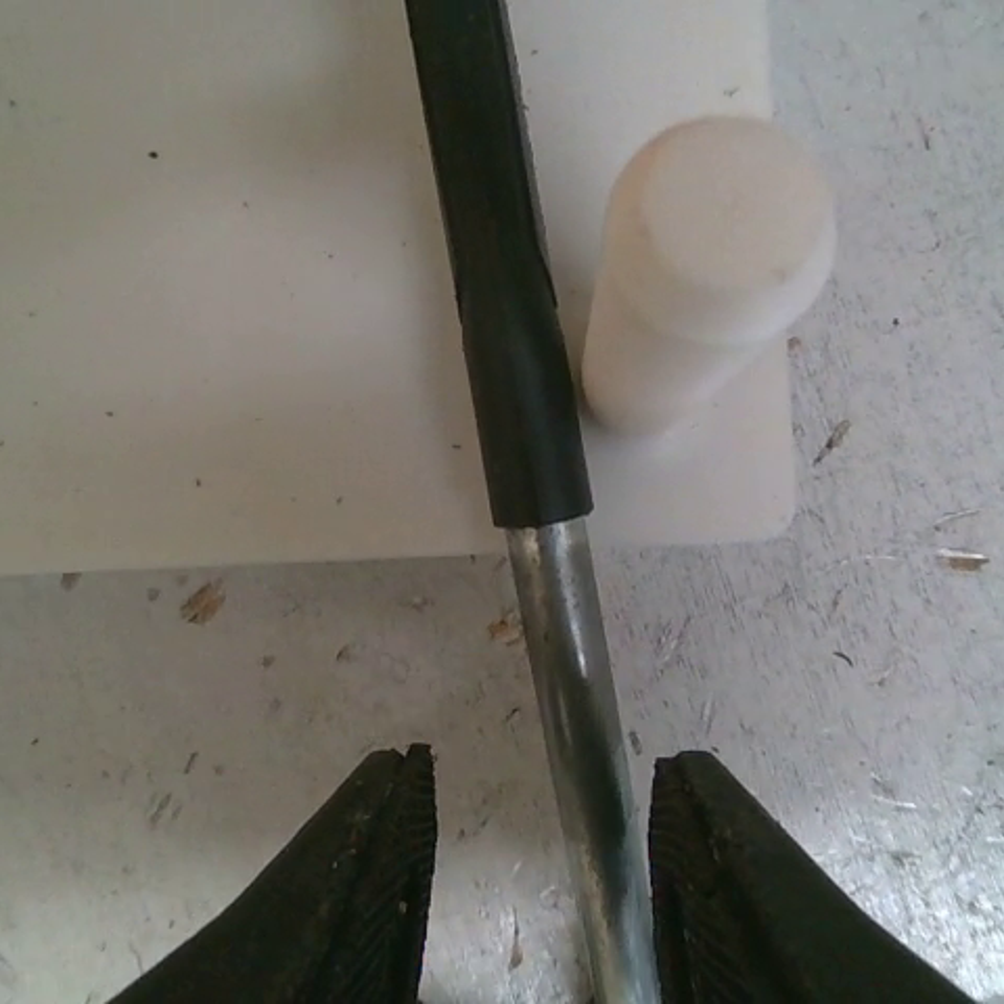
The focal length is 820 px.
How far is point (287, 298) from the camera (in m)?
0.108
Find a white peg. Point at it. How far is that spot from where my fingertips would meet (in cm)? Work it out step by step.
Where the fingertips would meet: pixel (550, 798), depth: about 9.5 cm
White peg: pixel (720, 241), depth: about 4.4 cm
Forward = object depth - fingertip depth = 4.4 - 9.5 = -5.1 cm
Right of the fingertips: about 0.9 cm
Down from the fingertips: about -4.8 cm
Distance = sqrt(forward^2 + right^2 + down^2) = sqrt((-5.1)^2 + 0.9^2 + (-4.8)^2) = 7.1 cm
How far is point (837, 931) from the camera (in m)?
0.058
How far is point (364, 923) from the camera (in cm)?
7.4
